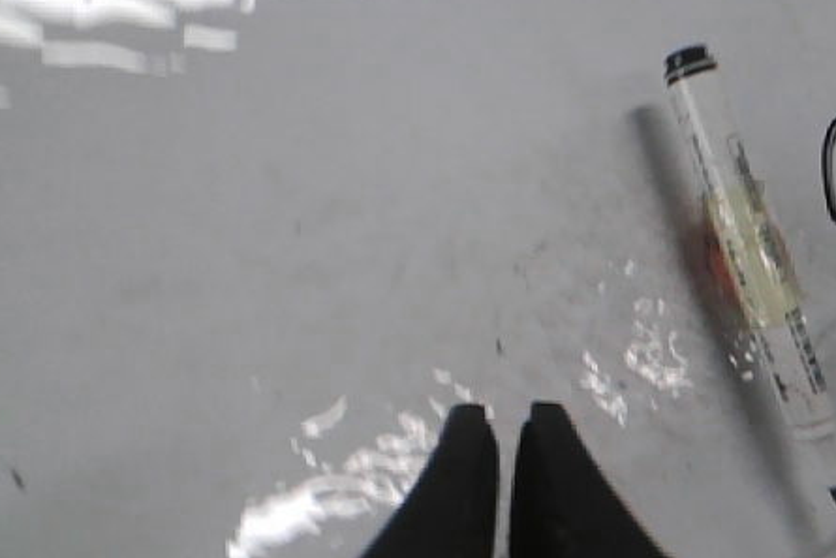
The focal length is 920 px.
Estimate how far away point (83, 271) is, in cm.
20.9
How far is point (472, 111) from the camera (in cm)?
26.5
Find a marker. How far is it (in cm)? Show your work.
Position in the image: (759, 267)
Opposite edges: (732, 291), (791, 270)
Apparent size = √((791 − 732)² + (291 − 270)²) = 63 px
Real size ≈ 1.8 cm
Depth = focal length × real size / apparent size = 920 × 1.8 / 63 = 26.3 cm
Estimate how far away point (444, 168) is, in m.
0.257
